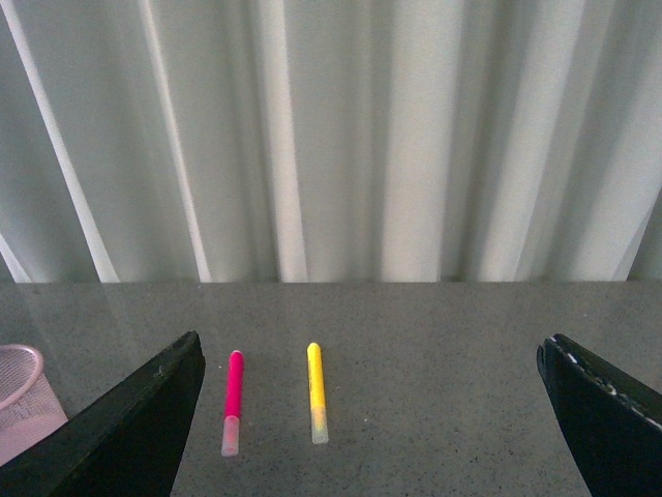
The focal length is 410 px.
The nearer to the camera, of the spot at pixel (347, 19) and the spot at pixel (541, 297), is the spot at pixel (347, 19).
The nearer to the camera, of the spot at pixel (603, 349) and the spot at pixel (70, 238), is the spot at pixel (603, 349).
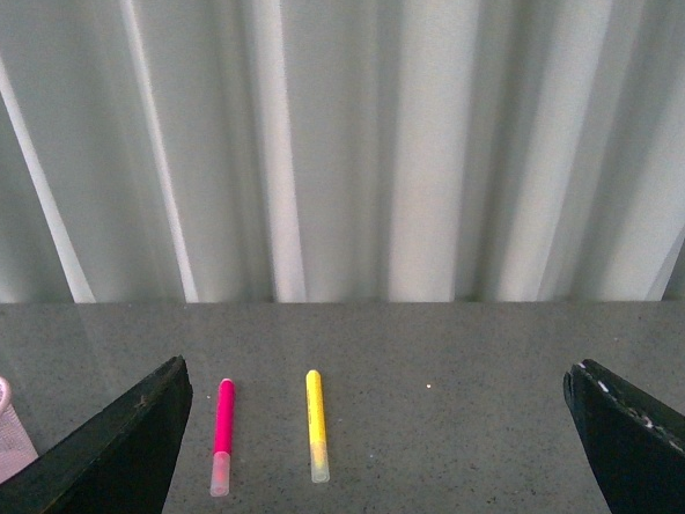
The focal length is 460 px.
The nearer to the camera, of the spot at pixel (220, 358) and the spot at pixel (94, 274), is the spot at pixel (220, 358).
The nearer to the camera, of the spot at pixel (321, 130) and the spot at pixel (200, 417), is the spot at pixel (200, 417).
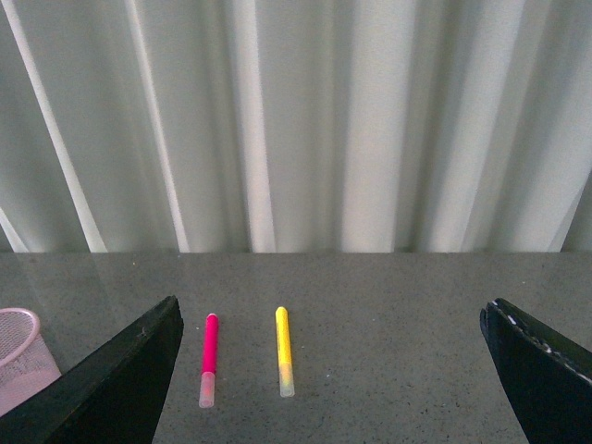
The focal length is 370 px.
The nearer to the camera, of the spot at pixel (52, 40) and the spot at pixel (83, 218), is the spot at pixel (52, 40).
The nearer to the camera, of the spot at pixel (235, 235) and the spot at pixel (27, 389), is the spot at pixel (27, 389).
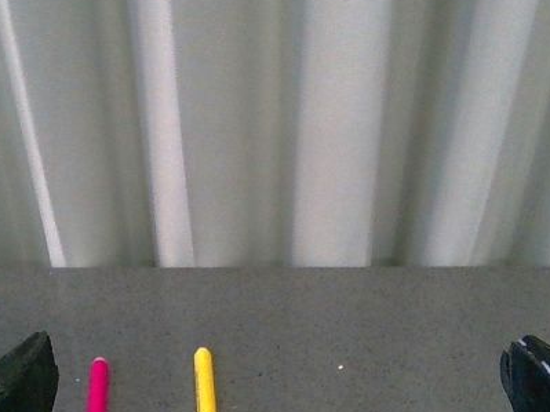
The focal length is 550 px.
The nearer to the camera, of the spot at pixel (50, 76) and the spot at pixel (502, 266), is the spot at pixel (50, 76).
